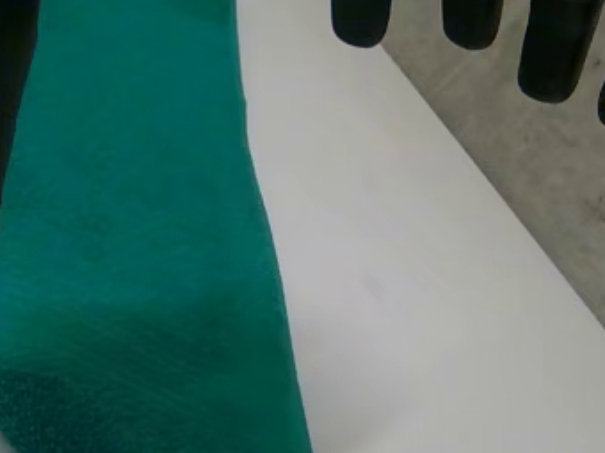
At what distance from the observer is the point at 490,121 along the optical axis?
0.731 m

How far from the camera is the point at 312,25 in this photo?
697 millimetres

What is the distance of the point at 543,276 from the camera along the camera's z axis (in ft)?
2.171

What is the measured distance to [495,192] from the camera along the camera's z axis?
0.718 metres

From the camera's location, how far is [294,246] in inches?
17.74

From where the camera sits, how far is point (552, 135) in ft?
2.280

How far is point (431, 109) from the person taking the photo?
0.764 meters

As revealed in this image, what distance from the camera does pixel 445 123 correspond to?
0.756 meters

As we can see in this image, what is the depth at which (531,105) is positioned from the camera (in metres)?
0.705

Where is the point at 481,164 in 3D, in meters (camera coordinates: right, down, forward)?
(0.188, -0.065, 0.737)
